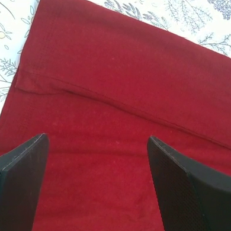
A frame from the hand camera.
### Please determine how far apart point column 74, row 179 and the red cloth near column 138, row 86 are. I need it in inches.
My estimate is 5.1 inches.

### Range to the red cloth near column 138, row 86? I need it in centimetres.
About 27.3 centimetres.

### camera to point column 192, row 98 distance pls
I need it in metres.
About 0.290 metres from the camera.

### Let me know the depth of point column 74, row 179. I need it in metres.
Around 0.259 metres.

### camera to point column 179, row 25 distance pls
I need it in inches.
I'd estimate 11.7 inches.

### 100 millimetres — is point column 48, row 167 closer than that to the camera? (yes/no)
no

